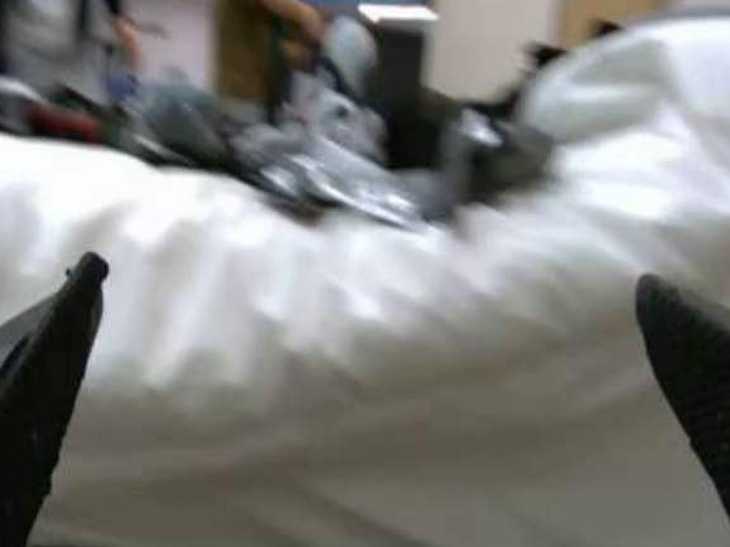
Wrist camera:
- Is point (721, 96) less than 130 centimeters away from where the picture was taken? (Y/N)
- Y
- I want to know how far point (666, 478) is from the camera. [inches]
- 19.9 inches
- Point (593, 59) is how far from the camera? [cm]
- 68.8 centimeters
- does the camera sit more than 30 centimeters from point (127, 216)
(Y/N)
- Y
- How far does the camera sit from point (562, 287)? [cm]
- 44.3 centimeters
